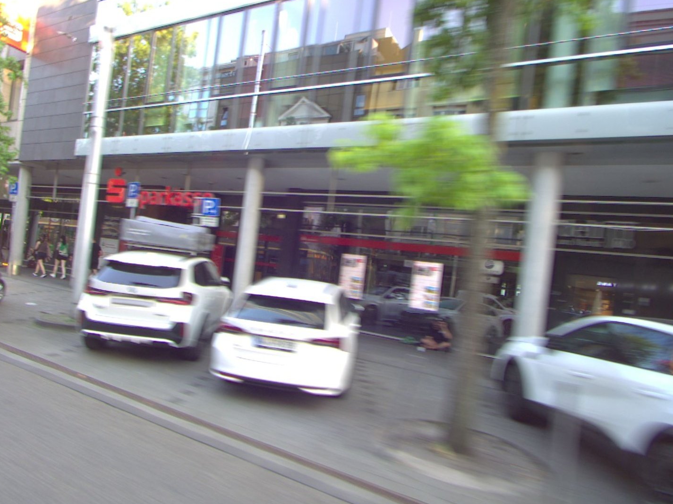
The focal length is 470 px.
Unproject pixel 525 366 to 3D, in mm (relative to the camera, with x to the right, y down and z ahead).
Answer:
(2373, 1400, 6102)

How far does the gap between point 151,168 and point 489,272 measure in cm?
1175

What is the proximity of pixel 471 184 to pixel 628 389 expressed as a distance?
239cm

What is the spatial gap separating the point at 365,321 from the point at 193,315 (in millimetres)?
6865

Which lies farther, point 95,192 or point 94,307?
point 95,192

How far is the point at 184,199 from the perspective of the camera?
491 inches

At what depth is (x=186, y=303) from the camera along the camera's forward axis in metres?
6.66

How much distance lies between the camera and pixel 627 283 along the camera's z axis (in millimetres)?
10499

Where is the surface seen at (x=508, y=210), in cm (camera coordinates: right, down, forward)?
(133, -31, 378)

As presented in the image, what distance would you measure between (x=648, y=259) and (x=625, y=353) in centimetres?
680

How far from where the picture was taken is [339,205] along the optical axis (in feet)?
44.8

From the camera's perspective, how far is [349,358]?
575 centimetres

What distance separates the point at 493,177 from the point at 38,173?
18.8m

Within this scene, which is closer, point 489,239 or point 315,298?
point 489,239

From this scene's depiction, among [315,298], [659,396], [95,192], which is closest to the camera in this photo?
[659,396]

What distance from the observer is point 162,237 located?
7325 millimetres

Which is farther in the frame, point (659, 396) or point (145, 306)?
point (145, 306)

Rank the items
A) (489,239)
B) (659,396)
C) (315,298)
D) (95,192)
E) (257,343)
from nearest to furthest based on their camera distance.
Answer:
(659,396) → (489,239) → (257,343) → (315,298) → (95,192)

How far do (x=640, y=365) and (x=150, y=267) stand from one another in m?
5.91

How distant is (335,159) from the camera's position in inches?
191

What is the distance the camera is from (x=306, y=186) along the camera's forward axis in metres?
13.6

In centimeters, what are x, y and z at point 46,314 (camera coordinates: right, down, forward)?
(-627, 130, 949)

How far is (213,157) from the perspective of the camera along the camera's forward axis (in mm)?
11754
